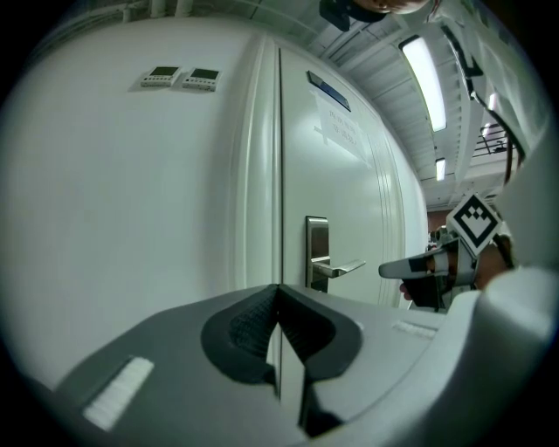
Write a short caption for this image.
Gripper facing a closed white door
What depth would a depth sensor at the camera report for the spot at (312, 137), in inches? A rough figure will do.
~13 in
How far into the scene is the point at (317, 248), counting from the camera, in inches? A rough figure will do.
~12 in
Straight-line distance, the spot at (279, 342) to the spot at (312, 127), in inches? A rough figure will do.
~23 in
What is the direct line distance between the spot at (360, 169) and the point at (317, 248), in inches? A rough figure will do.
~16 in
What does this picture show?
A fisheye view from behind a dark gripper shows a closed white door with a metal handle, set in a white wall inside a building with an exposed ceiling.
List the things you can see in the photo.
A white door with a metal handle, a paper sign, two small wall-mounted displays, ceiling lights, a gripper with dark fingers, and another gripper-like device with a black-and-white square marker.
